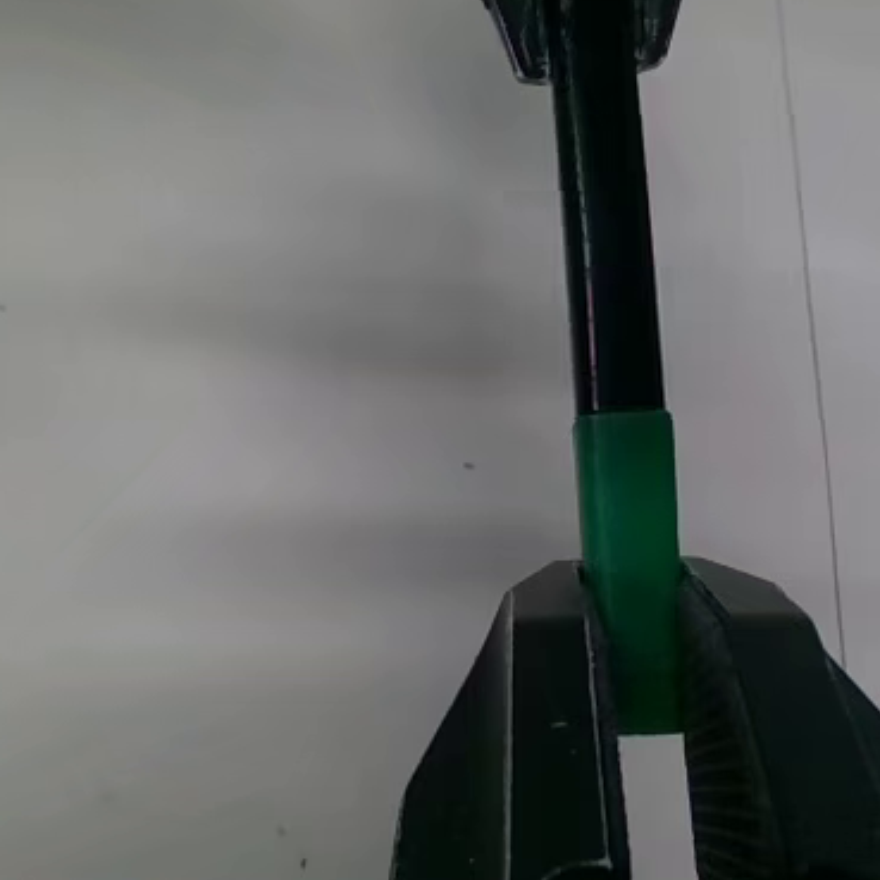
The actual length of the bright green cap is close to 32 mm.
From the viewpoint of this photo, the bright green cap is 93 mm away.
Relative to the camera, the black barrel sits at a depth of 99 mm.
